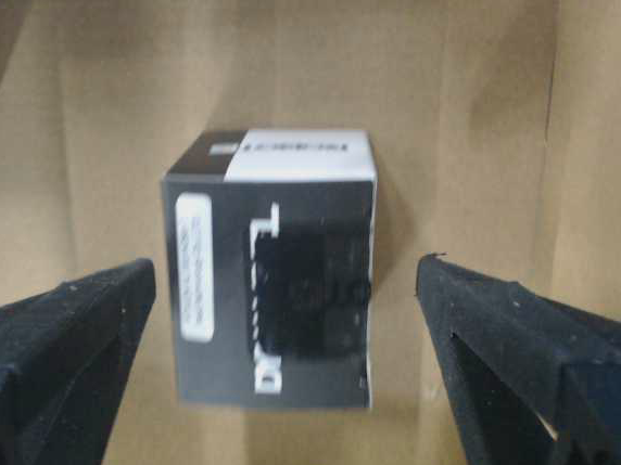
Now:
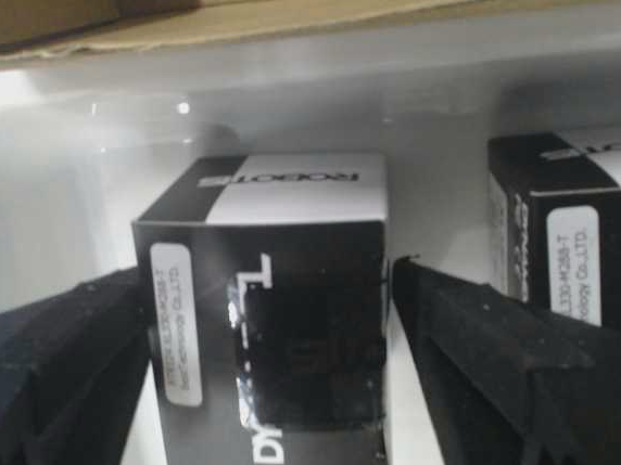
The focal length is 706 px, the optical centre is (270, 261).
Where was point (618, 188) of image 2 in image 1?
out of view
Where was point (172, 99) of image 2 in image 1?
out of view
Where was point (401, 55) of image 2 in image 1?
out of view
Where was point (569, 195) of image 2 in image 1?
out of view
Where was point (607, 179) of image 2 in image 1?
out of view
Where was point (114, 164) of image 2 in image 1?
out of view
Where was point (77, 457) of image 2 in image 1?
on the gripper
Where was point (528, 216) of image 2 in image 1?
out of view
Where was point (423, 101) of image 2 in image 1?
out of view
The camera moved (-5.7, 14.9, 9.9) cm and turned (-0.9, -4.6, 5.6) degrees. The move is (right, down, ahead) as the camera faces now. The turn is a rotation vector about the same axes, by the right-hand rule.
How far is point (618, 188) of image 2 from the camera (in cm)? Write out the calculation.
In image 1: out of view, so can't triangulate
Depth ≈ 11.3 cm
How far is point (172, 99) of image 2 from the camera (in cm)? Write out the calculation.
In image 1: out of view, so can't triangulate
Depth ≈ 16.3 cm
